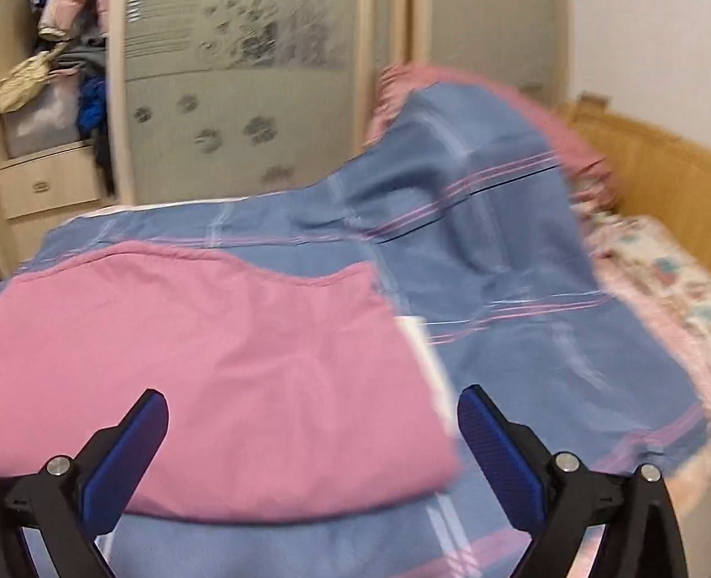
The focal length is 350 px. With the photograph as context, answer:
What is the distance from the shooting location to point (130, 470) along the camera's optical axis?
2.86 inches

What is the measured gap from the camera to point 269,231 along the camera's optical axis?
2.412ft

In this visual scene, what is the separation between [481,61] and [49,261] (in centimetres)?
153.0

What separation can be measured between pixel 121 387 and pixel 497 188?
68.8cm

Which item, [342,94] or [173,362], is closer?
[173,362]

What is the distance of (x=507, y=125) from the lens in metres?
0.644

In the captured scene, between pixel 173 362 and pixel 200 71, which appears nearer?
pixel 173 362

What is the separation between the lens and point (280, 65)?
2.953 feet

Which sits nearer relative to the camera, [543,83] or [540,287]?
[540,287]

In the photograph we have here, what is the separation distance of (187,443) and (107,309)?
0.637ft

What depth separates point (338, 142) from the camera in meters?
1.091

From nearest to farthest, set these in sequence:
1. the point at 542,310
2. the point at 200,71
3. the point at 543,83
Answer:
the point at 542,310
the point at 200,71
the point at 543,83

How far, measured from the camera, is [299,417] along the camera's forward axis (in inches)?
10.55

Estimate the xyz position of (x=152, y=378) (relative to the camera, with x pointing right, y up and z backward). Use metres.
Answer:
(-0.173, -0.078, -0.257)

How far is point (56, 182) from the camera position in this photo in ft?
2.750

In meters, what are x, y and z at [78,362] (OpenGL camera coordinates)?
(-0.258, -0.070, -0.245)

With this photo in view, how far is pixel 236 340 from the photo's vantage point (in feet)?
1.057

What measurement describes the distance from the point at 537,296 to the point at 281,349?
0.514 meters

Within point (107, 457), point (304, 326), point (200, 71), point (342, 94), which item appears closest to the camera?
point (107, 457)

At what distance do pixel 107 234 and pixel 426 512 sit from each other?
2.641 ft

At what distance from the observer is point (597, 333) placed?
1.689 ft

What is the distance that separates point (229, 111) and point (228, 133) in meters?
0.074

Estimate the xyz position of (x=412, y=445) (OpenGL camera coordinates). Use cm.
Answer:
(4.8, -12.5, -25.7)
